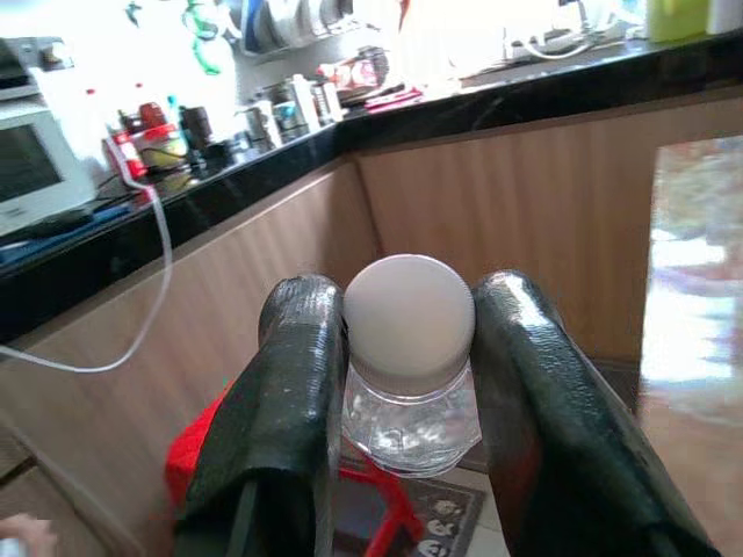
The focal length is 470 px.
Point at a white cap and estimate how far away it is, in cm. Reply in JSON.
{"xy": [409, 306], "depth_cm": 9.4}
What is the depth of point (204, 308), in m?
0.952
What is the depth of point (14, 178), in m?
0.893
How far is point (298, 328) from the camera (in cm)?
7.8
